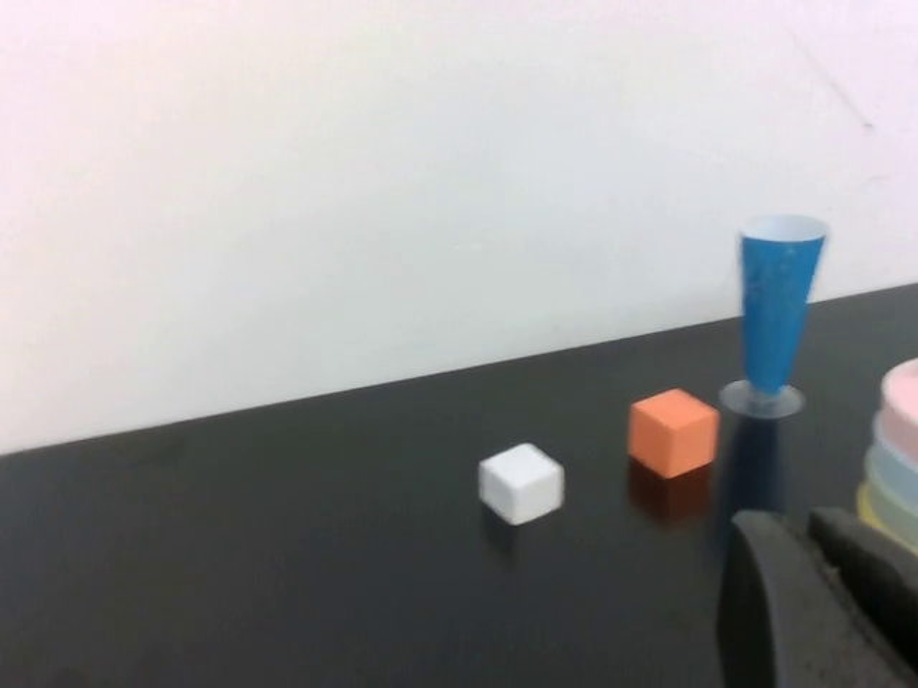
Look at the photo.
With left and right reversed by mistake, which of the white cube near 521,483 or the orange block near 670,426 would be picked as 'the one on the left'? Answer: the orange block
To drag the orange block near 670,426 away from the white cube near 521,483, should I pull it rightward in the picture? Answer: yes
